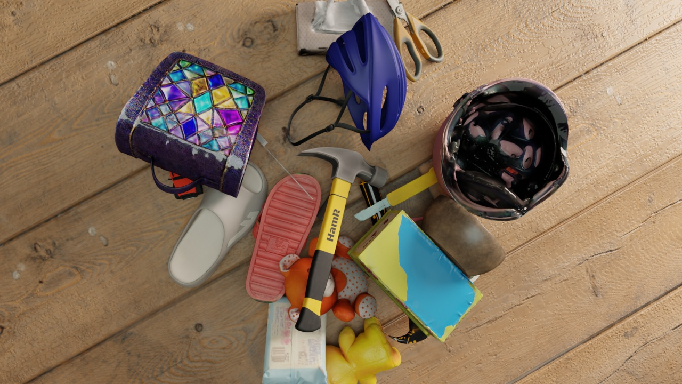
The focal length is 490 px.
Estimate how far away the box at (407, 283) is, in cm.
87.4
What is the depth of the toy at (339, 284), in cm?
87.9
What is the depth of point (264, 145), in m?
0.879
